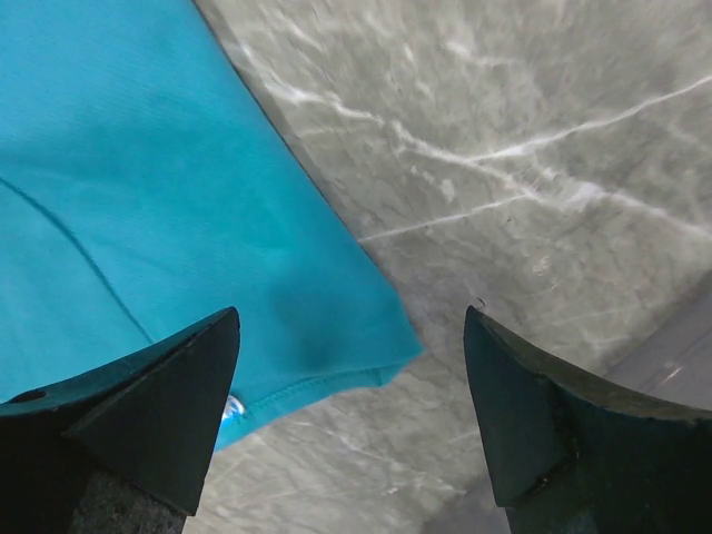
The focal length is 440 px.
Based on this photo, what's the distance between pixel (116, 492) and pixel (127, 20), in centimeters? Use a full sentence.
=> The distance from pixel (116, 492) to pixel (127, 20) is 13.0 centimeters.
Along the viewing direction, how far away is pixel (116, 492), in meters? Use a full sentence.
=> The camera is separated from pixel (116, 492) by 0.077 meters.
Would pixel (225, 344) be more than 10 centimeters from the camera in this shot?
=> Yes
